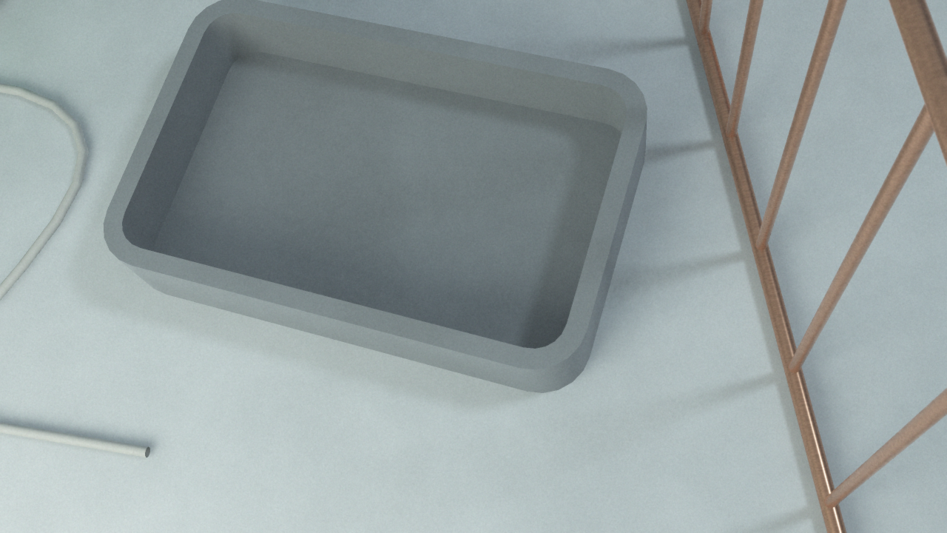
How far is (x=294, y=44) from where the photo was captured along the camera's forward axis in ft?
1.40

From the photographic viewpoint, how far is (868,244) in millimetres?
255

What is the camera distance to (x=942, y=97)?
0.19 meters

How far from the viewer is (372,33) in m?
0.40

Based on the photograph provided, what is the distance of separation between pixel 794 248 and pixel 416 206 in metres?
0.14

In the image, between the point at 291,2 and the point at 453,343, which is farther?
the point at 291,2

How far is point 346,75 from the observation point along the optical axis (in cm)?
43.2

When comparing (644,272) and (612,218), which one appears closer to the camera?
(612,218)

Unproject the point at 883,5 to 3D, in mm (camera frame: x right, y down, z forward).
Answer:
(159, -101, 415)

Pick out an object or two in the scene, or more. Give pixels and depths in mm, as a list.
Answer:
- tray [386, 189]: 411 mm

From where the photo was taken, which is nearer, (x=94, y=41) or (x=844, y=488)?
(x=844, y=488)

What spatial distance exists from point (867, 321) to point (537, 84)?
0.14 metres

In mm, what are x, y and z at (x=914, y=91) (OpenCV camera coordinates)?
(165, -65, 400)

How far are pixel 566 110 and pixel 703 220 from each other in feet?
0.22

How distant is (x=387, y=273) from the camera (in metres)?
0.40

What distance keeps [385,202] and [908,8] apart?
241 millimetres

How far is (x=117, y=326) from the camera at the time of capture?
409mm

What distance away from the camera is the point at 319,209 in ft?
1.35
